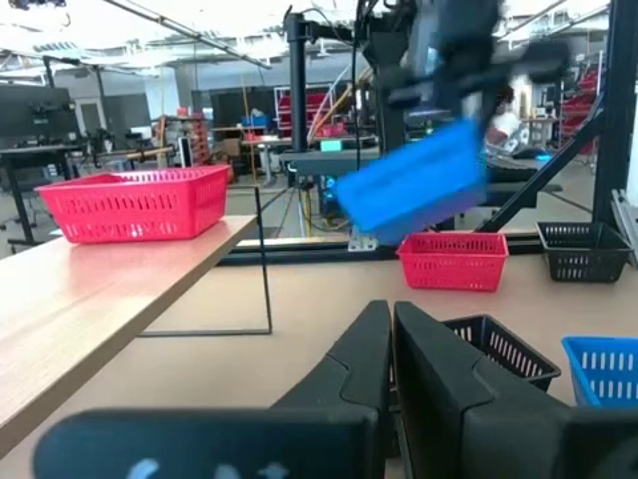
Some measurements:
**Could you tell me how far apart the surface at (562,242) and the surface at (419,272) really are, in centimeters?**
About 30.8 cm.

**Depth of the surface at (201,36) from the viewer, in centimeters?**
395.5 cm or so.

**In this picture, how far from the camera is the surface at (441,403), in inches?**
2.5 in or so.

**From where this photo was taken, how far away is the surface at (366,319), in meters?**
Its depth is about 0.092 m.

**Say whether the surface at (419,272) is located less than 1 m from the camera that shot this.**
yes

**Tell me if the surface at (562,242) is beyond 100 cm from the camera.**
no

